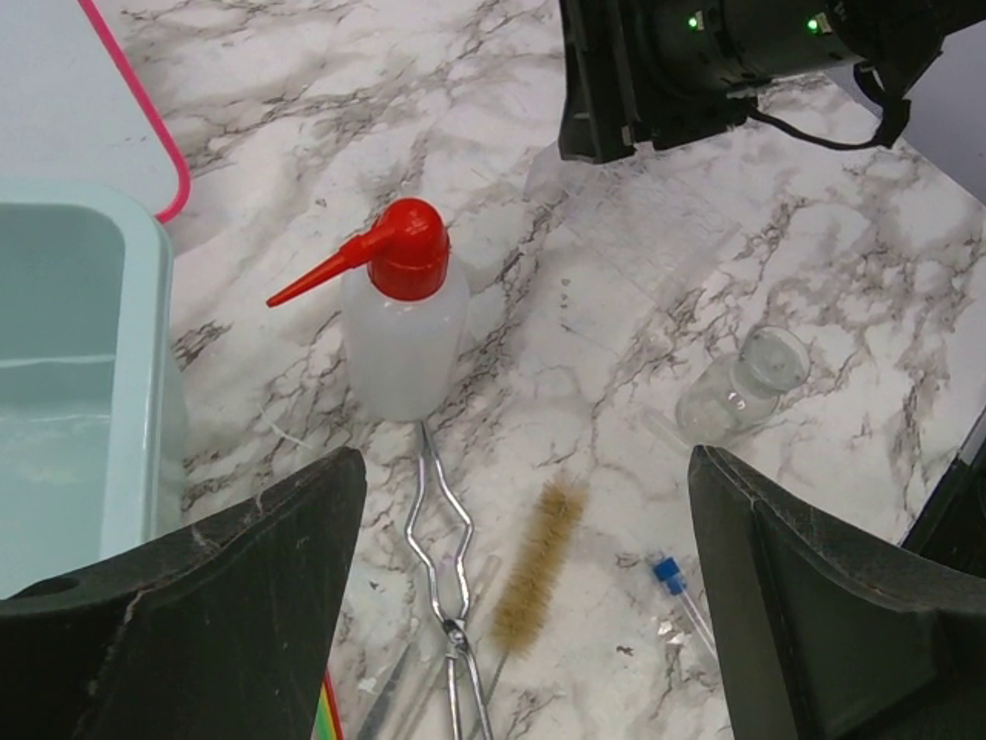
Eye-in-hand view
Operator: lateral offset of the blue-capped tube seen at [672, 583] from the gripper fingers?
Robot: 6.9cm to the right.
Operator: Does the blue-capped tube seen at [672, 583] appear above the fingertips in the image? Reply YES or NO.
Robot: NO.
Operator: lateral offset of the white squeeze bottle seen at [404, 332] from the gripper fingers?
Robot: 6.1cm to the left.
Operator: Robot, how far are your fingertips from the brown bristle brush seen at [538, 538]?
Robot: Roughly 23.0cm.
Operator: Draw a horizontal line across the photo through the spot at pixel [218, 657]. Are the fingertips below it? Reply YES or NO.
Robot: NO.
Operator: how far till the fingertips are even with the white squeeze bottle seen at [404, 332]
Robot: Roughly 12.4cm.
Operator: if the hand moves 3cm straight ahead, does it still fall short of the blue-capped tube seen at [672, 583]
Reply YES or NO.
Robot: YES.
